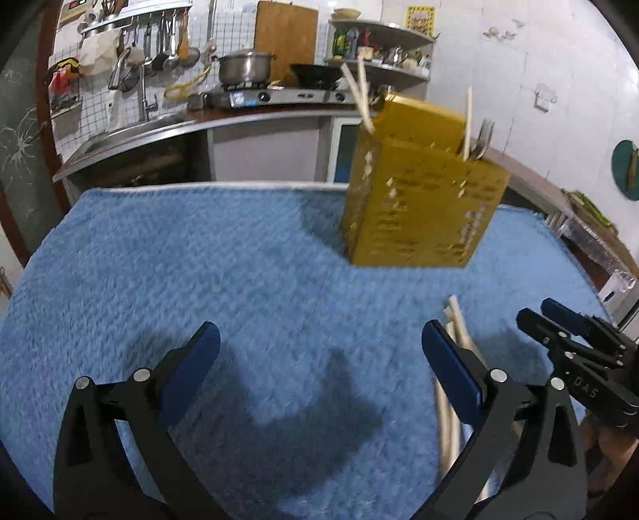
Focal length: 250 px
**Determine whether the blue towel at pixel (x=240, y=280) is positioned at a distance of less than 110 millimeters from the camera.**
No.

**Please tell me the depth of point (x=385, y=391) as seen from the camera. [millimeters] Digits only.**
154

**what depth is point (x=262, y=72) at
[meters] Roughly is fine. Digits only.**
0.85

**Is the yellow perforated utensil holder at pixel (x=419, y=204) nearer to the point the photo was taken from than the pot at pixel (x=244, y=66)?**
Yes.

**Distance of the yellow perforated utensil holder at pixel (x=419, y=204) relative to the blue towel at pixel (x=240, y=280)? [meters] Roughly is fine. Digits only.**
0.18

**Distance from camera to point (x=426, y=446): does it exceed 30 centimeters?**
No.

